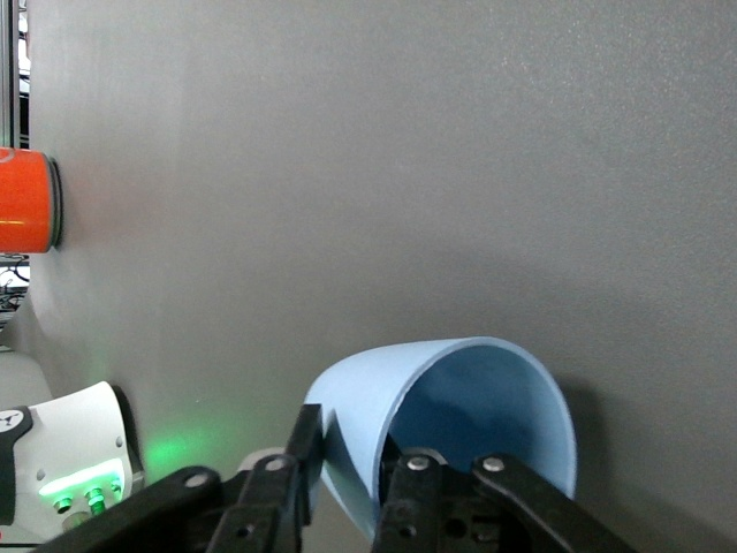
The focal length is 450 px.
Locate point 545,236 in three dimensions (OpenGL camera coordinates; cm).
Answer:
(6.8, 1.8, -17.6)

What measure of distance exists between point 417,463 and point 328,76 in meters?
0.226

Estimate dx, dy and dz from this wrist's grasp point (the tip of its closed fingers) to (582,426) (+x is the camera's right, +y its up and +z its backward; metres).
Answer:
(0.090, 0.007, -0.004)

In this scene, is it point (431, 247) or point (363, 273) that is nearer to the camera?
point (431, 247)

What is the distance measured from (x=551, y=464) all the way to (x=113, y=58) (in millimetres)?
631

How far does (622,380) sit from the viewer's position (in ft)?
0.518

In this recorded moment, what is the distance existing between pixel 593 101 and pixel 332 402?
144mm

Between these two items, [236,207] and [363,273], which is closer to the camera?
[363,273]

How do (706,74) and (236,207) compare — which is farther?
(236,207)

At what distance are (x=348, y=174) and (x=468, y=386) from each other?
13.7 cm

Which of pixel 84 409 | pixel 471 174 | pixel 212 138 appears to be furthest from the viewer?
pixel 84 409

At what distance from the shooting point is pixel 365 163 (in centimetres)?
24.4

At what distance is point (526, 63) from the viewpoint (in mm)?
179

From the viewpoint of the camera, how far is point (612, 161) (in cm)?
15.8

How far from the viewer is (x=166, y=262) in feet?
1.450

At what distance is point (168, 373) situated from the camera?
0.448m

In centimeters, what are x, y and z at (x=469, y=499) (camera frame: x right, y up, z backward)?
(2.3, -5.2, -10.5)

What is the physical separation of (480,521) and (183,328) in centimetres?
37.7

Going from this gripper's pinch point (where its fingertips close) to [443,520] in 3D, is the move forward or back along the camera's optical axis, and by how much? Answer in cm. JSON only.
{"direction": "back", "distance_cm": 5.9}

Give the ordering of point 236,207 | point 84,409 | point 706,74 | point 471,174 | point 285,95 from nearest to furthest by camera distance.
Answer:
1. point 706,74
2. point 471,174
3. point 285,95
4. point 236,207
5. point 84,409

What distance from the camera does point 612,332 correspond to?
0.524ft

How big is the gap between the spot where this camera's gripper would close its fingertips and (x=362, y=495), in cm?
3.8

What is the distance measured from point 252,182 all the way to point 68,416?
0.416m

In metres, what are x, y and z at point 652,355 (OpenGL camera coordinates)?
(0.096, -0.025, -0.151)

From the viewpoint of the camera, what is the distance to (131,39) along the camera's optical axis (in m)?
0.489

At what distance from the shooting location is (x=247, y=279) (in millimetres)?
335

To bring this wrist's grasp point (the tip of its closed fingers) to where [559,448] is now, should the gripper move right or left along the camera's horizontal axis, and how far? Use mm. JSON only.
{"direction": "right", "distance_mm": 74}
